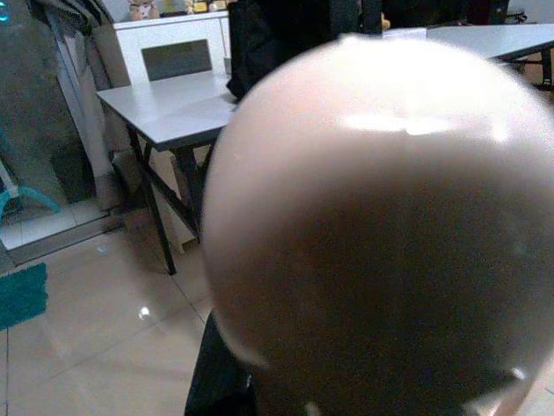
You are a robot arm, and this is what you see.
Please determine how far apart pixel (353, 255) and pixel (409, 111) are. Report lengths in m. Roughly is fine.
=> 0.03
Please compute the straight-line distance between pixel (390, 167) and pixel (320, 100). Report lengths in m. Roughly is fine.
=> 0.02
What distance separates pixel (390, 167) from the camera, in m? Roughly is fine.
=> 0.06
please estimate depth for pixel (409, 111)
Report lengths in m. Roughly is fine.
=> 0.06
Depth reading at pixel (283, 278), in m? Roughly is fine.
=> 0.07
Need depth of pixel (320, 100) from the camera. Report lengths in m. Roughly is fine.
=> 0.07
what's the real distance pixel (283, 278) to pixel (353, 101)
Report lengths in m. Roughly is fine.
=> 0.04
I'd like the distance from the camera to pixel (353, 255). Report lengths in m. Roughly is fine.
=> 0.06
